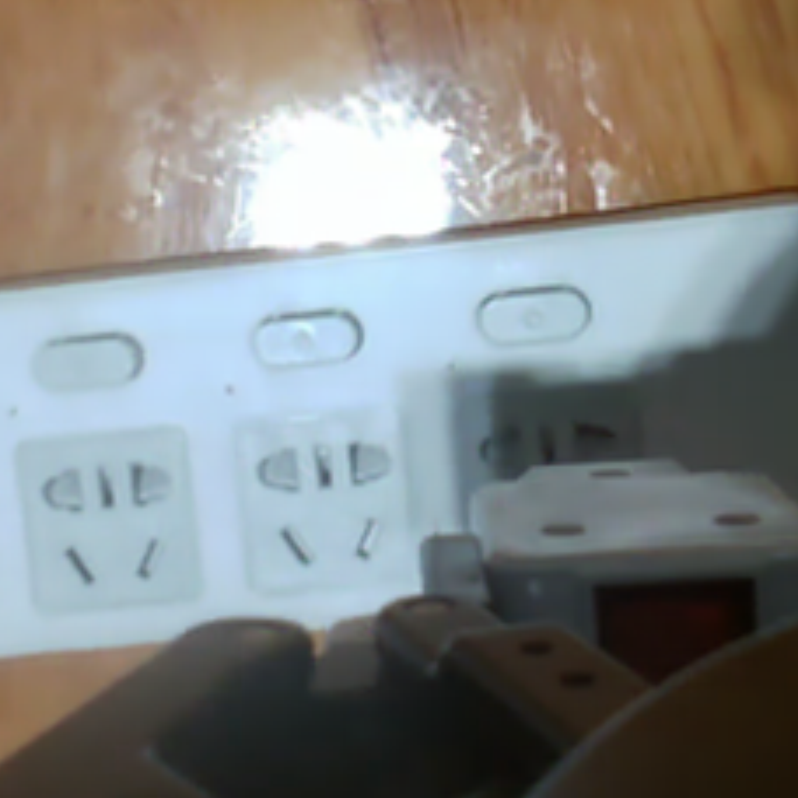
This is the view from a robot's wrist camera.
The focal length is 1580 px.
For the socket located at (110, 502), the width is 32 mm.
